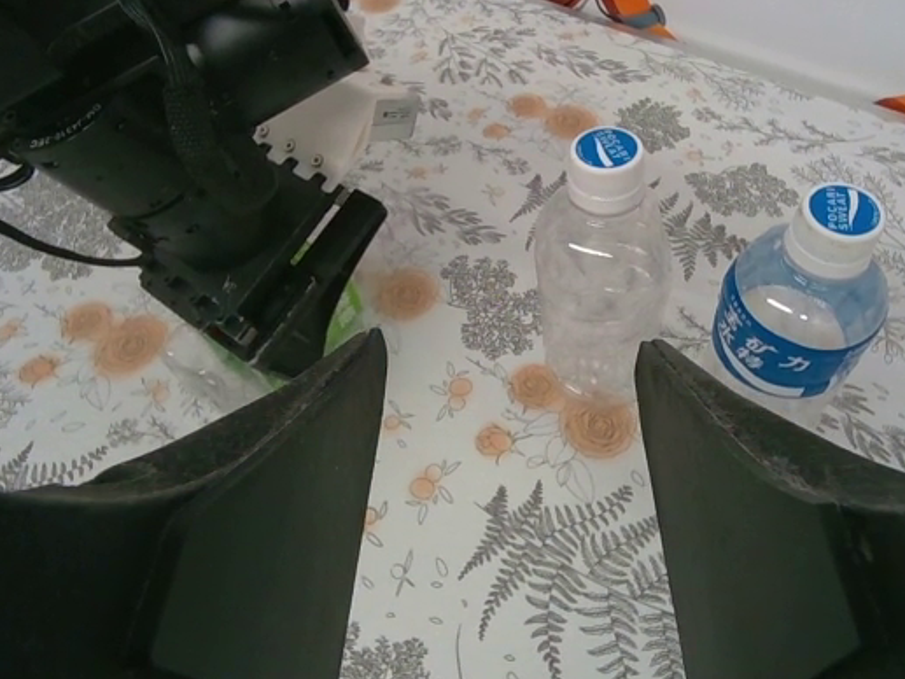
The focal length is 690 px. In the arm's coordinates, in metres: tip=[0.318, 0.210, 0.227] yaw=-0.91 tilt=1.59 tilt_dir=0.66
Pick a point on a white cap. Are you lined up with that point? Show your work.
White cap: at (606, 154)
Where the gripper would land, going straight down: (549, 618)
Error right in the image ≈ 0.032 m
Error up in the image ≈ 0.124 m
Image right, in the arm's axes = (cos(yaw), sin(yaw)) = (cos(-0.91), sin(-0.91)) = (0.614, -0.790)
Image up, in the arm's axes = (-sin(yaw), cos(yaw)) = (0.790, 0.614)
Move = error right × image right + error up × image up = 0.032 × (0.614, -0.790) + 0.124 × (0.790, 0.614) = (0.118, 0.051) m
New position = tip + move = (0.318, 0.210) + (0.118, 0.051) = (0.436, 0.261) m
Distance to move = √(0.118² + 0.051²) = 0.129 m
Lined up (within 0.02 m)? 0.129 ≥ 0.02, so no
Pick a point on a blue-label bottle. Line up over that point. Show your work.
Blue-label bottle: at (800, 310)
Where the gripper would land, going straight down: (549, 618)
Error right in the image ≈ 0.103 m
Error up in the image ≈ 0.077 m
Image right, in the arm's axes = (cos(yaw), sin(yaw)) = (cos(-0.91), sin(-0.91)) = (0.614, -0.790)
Image up, in the arm's axes = (-sin(yaw), cos(yaw)) = (0.790, 0.614)
Move = error right × image right + error up × image up = 0.103 × (0.614, -0.790) + 0.077 × (0.790, 0.614) = (0.124, -0.034) m
New position = tip + move = (0.318, 0.210) + (0.124, -0.034) = (0.442, 0.176) m
Distance to move = √(0.124² + (-0.034)²) = 0.129 m
Lined up before the move (within 0.02 m)? 0.129 ≥ 0.02, so no
